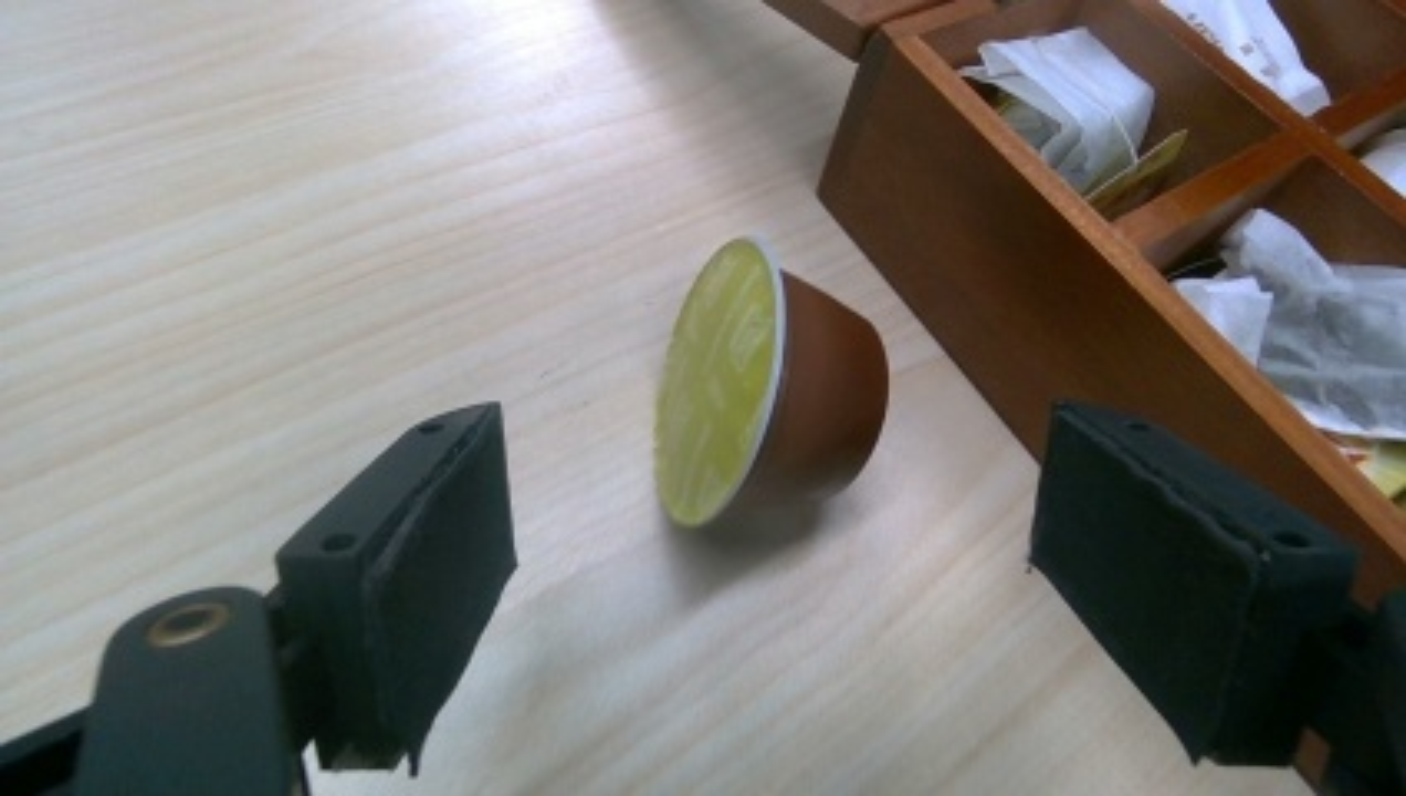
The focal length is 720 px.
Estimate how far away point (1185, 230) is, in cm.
13.3
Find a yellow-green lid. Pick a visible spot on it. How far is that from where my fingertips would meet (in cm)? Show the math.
Where the fingertips would meet: at (764, 446), depth ≈ 11.4 cm
Yellow-green lid: at (731, 326), depth ≈ 12.4 cm
Ahead = object depth − fingertip depth = 12.4 − 11.4 = 1.0 cm
Right of the fingertips ≈ -0.5 cm
Down from the fingertips ≈ -2.0 cm
Distance = √(ahead² + right² + down²) = √(1.0² + (-0.5)² + (-2.0)²) = 2.3 cm
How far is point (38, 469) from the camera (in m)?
0.138
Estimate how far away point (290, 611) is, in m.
0.065
